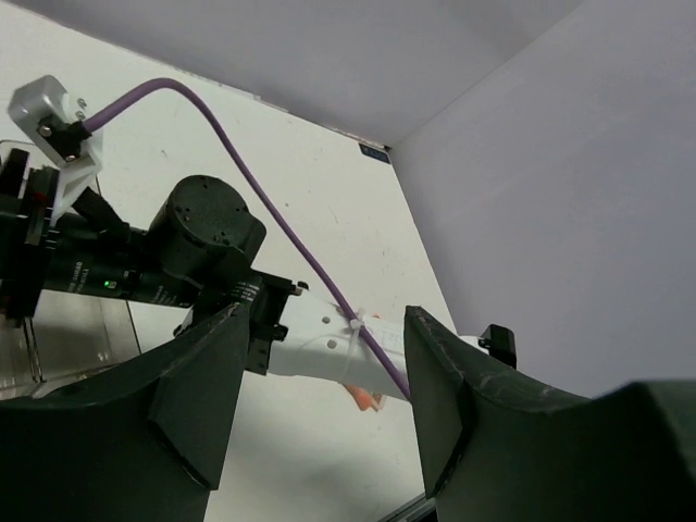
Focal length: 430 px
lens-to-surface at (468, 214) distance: 95.7 cm
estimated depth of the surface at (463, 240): 96.3 cm
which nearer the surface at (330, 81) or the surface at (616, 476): The surface at (616, 476)
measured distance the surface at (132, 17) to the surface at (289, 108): 32.6 cm
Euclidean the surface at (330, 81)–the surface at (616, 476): 86.0 cm
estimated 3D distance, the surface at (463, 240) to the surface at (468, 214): 5.9 cm
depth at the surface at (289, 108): 84.9 cm
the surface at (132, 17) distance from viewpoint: 58.6 cm
